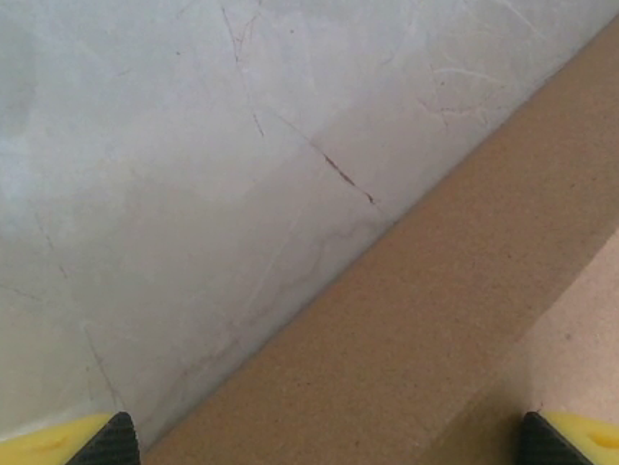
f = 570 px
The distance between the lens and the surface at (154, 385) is 4.3 inches.
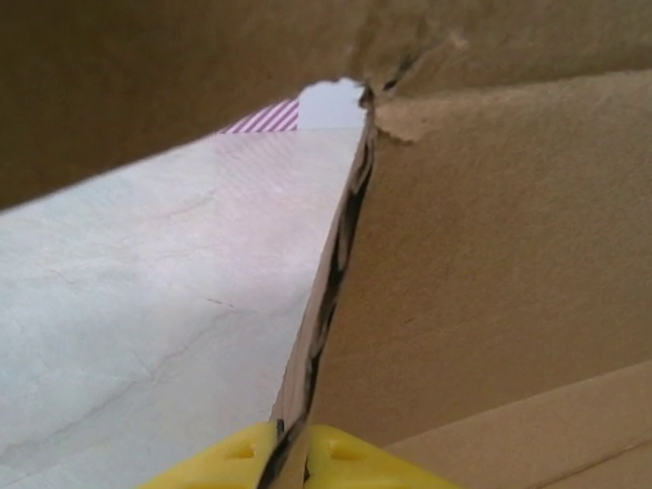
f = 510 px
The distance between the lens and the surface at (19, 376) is 9.6 inches.
